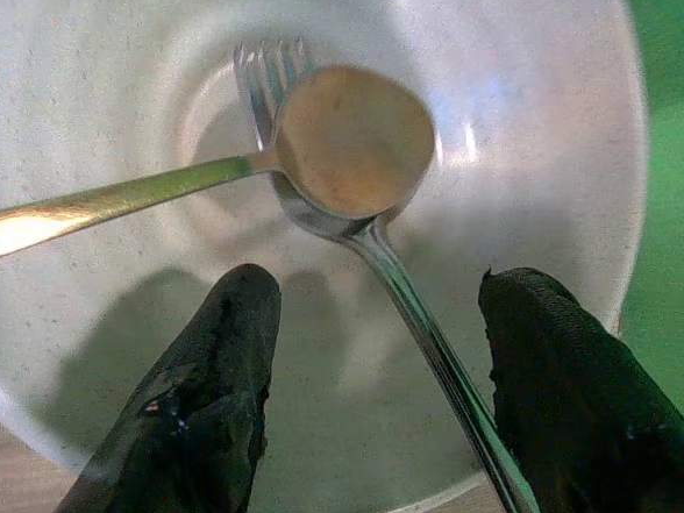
[request] I'd like the distance from the camera to the spot at pixel (601,420). Tell me briefly.
[reply] The spot at pixel (601,420) sits 6.1 cm from the camera.
[request] I'd like the distance from the camera to the spot at pixel (85,269). Tell me briefly.
[reply] The spot at pixel (85,269) sits 10.8 cm from the camera.
[request] I'd like the distance from the camera to the spot at pixel (591,132). Tell me briefly.
[reply] The spot at pixel (591,132) sits 13.7 cm from the camera.
[request] I'd like the distance from the camera to the spot at pixel (548,285). Tell me briefly.
[reply] The spot at pixel (548,285) sits 8.7 cm from the camera.
[request] I'd like the distance from the camera to the spot at pixel (123,412). Tell me briefly.
[reply] The spot at pixel (123,412) sits 6.4 cm from the camera.
[request] I'd like the distance from the camera to the spot at pixel (455,133). Tell me briefly.
[reply] The spot at pixel (455,133) sits 15.1 cm from the camera.
[request] Estimate the distance between the camera and the spot at pixel (246,214). Use a full sentence.
[reply] Along the camera's viewing axis, the spot at pixel (246,214) is 13.9 cm out.
